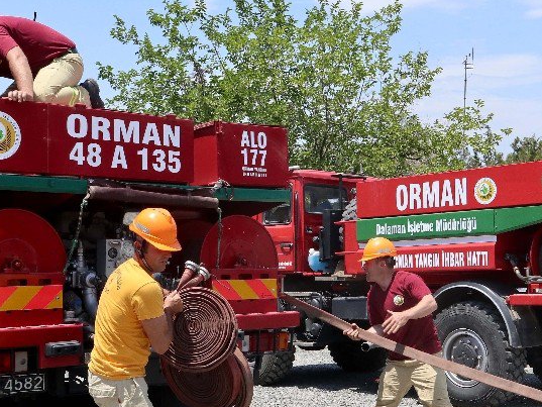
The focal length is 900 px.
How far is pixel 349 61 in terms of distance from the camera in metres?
23.1

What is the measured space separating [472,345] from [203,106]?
1573 centimetres

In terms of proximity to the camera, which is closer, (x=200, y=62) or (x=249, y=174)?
(x=249, y=174)

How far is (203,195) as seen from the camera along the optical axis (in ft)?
21.0

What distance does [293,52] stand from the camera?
23.1 meters

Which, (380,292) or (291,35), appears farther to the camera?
(291,35)

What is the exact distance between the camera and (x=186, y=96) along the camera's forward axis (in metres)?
24.7

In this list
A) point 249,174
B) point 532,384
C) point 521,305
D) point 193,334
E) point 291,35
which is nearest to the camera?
point 193,334

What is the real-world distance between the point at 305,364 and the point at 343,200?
3.03 meters

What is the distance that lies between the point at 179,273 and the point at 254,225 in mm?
654

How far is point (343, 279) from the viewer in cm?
1109

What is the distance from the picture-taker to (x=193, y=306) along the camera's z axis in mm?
5360

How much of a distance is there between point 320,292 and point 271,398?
1859mm

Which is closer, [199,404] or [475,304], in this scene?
[199,404]

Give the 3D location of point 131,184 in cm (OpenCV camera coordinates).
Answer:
(-92, -13, 608)

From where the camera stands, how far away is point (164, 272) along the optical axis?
653 centimetres

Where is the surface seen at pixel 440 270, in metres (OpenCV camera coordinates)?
(1.90, 0.75, 9.96)

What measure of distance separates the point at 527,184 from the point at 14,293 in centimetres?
568

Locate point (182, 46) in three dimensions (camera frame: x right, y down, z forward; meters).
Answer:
(-2.49, -4.41, 25.89)

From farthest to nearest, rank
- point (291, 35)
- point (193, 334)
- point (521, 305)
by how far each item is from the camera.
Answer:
point (291, 35)
point (521, 305)
point (193, 334)

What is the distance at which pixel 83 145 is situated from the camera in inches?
231

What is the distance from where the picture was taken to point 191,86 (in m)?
25.4

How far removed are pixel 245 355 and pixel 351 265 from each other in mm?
5154
